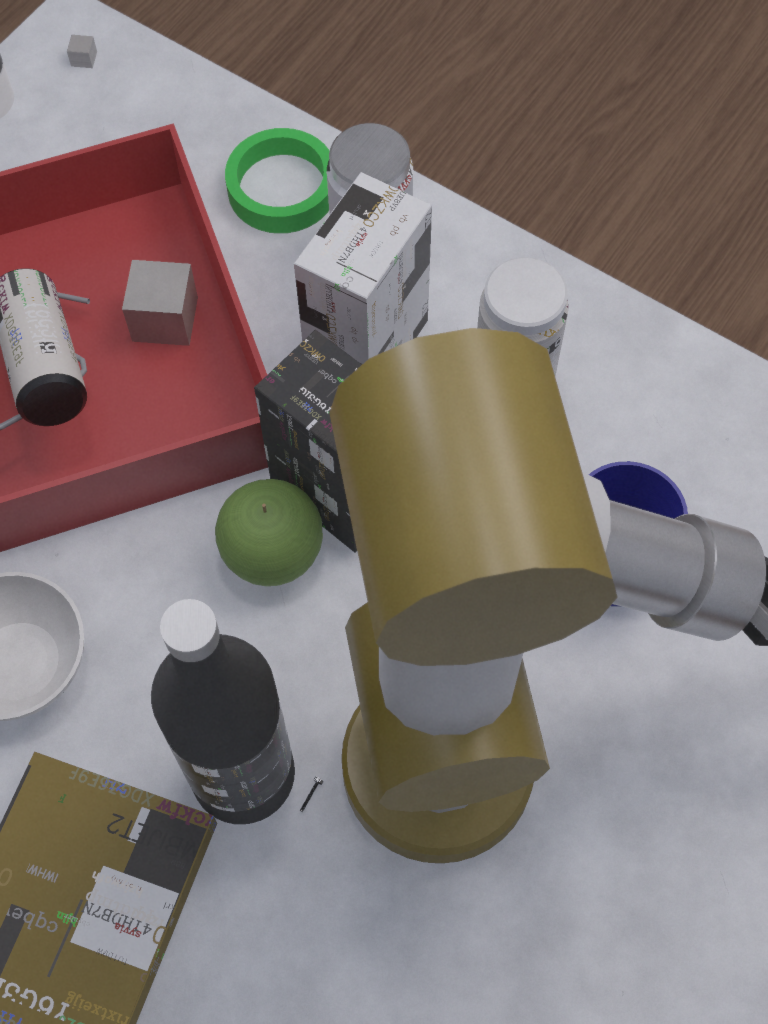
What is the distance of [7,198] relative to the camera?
3.924ft

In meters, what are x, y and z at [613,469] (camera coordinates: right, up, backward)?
(0.171, 0.032, -1.051)

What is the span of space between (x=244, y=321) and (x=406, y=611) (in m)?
0.579

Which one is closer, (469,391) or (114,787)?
(469,391)

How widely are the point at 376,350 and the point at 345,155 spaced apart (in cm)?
15.9

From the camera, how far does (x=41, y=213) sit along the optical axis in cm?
122.7

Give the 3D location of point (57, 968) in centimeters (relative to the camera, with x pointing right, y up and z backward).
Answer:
(-21.9, -30.6, -94.8)

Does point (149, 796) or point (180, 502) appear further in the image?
point (180, 502)

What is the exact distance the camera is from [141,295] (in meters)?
1.147

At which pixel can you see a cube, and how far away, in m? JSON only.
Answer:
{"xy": [82, 51], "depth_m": 1.299}

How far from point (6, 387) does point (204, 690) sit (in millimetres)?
463

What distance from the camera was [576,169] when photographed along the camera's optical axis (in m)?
2.166

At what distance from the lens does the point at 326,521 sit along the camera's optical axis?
3.594 feet

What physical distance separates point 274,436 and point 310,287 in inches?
4.51

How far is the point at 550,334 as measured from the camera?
3.414 feet

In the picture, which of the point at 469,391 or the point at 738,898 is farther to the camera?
the point at 738,898

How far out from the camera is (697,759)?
1.031 meters

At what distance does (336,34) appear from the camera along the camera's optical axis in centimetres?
228.6
